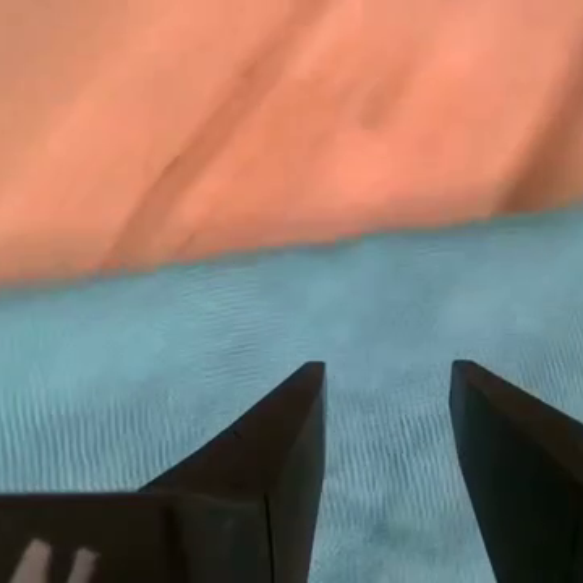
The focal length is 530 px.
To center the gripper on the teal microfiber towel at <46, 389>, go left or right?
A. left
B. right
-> A. left
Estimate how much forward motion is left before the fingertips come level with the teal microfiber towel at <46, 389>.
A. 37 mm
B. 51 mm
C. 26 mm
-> C. 26 mm
